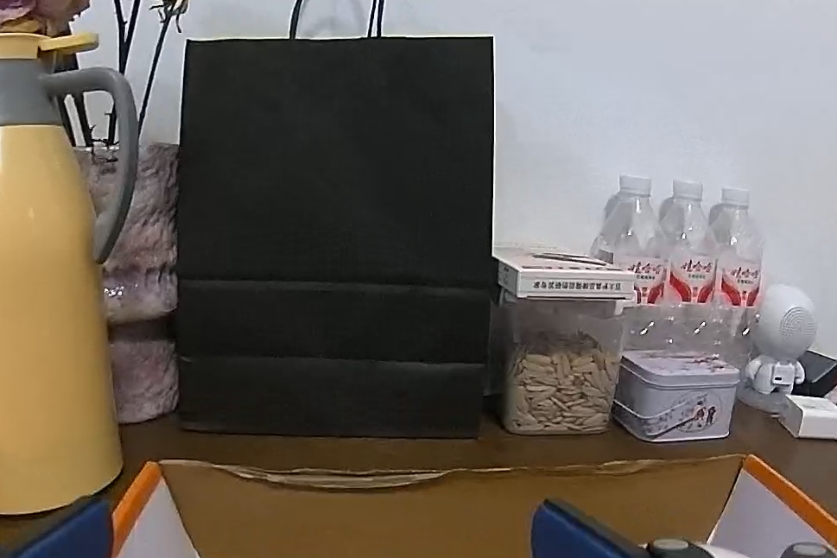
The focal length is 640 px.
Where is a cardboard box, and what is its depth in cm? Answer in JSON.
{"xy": [426, 541], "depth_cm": 31.7}
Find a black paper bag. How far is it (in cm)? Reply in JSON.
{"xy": [334, 166], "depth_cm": 48.4}
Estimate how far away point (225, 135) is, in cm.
48.4
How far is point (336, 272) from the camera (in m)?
0.502
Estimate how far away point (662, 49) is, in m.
0.534
